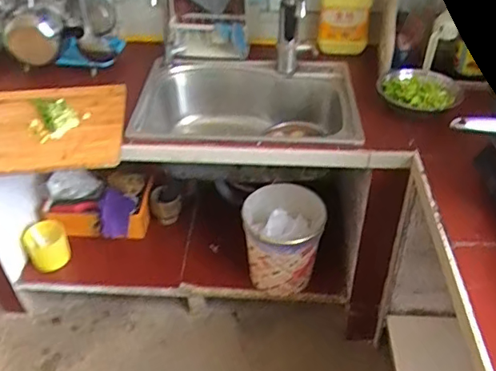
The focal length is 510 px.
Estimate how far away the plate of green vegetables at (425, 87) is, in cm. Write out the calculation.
Edges: (376, 85), (463, 94)
Physical size ≈ 22.2 cm
Size in pixels = sqrt((463 - 376)^2 + (94 - 85)^2) = 87 px
Distance = focal length * physical size / size in pixels = 510 * 22.2 / 87 = 130.1 cm
